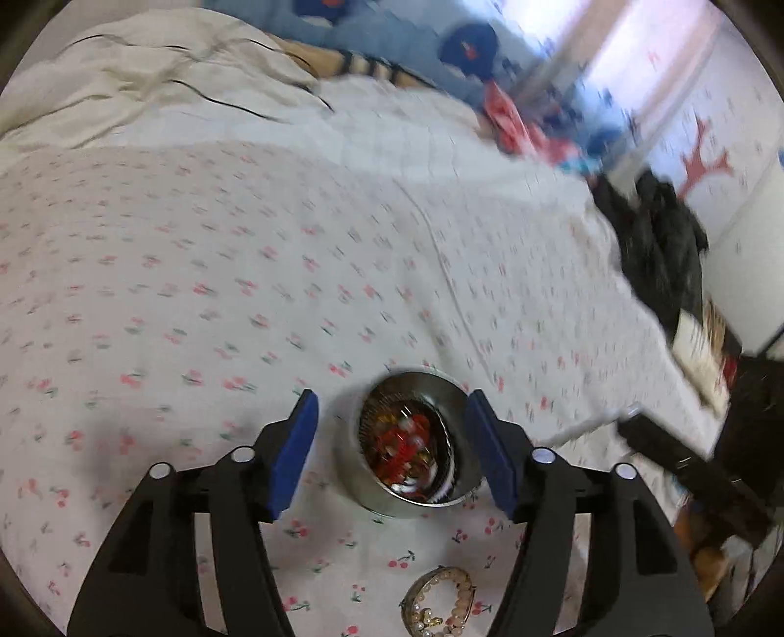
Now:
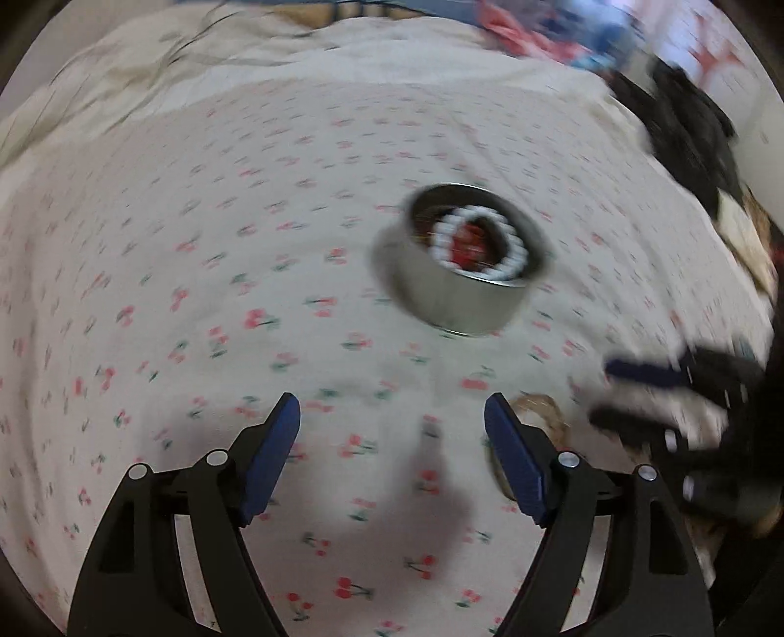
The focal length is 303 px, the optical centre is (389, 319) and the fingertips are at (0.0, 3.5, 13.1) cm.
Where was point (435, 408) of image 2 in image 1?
[361, 580]
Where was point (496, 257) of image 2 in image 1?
[435, 454]
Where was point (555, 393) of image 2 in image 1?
[469, 565]
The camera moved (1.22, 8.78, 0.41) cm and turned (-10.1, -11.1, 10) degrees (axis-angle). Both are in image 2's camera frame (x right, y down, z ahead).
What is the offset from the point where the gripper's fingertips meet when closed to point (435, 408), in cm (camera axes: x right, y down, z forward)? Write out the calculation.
Match in image 1: (361, 580)
Lens distortion: too large to triangulate
Depth by eye ≈ 15.4 cm
Right of the camera ≈ 2.4 cm
Down from the camera ≈ 4.7 cm
From the fingertips = (right, down, depth) − fingertips = (2.4, 4.7, 15.4) − (0.0, 3.5, 13.1) = (2.4, 1.2, 2.3) cm
If I closed now, would that point be between the fingertips? no
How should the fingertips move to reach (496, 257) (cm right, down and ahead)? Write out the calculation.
Match in image 1: (435, 454)
Lens distortion: too large to triangulate
Depth by eye ≈ 19.5 cm
Right of the camera ≈ 7.3 cm
Down from the camera ≈ -4.2 cm
From the fingertips = (right, down, depth) − fingertips = (7.3, -4.2, 19.5) − (0.0, 3.5, 13.1) = (7.3, -7.7, 6.4) cm
If I closed now, would that point be between the fingertips? no
